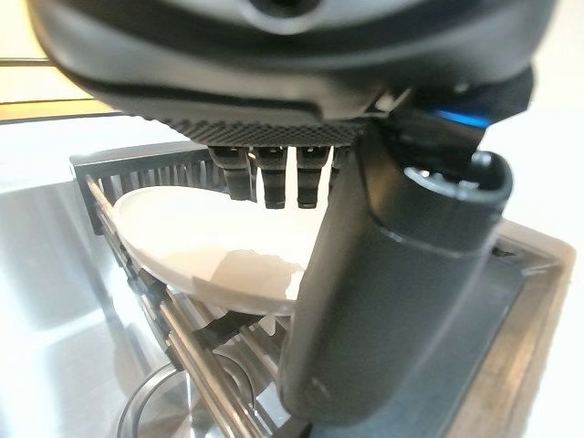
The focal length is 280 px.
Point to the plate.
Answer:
(211, 242)

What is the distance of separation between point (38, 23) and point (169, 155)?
1.031 ft

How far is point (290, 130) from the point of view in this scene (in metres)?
0.07

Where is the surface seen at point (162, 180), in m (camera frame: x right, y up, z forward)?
(-0.171, 0.063, 0.332)

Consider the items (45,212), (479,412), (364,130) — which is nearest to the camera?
(364,130)

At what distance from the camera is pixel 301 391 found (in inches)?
3.31

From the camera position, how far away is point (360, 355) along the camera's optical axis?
2.76 inches

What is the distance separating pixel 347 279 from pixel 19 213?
36.2 centimetres

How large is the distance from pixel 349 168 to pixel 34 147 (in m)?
0.34

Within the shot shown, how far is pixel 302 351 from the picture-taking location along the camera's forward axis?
0.255ft

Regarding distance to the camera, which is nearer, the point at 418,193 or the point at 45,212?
the point at 418,193

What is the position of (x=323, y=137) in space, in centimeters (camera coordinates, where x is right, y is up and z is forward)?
(0.5, 2.5, 7.3)

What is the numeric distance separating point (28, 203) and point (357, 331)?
359mm

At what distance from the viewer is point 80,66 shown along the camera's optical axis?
0.05 meters

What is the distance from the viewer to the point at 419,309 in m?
0.06

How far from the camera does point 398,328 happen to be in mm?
64

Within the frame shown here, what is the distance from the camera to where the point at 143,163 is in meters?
0.31

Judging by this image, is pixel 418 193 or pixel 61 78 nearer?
pixel 418 193
